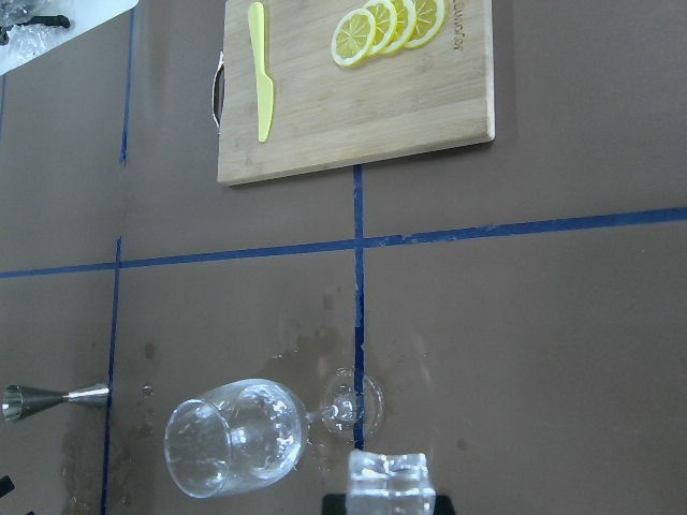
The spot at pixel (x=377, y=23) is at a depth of 490 mm.
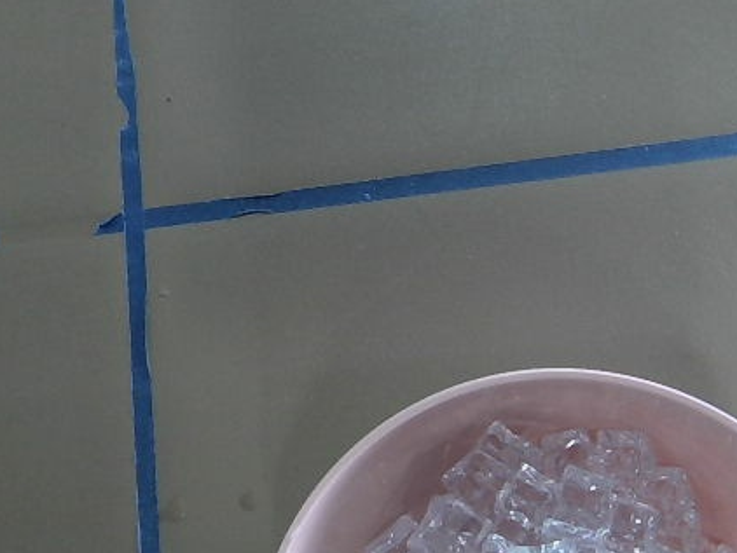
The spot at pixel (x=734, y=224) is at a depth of 357 mm.
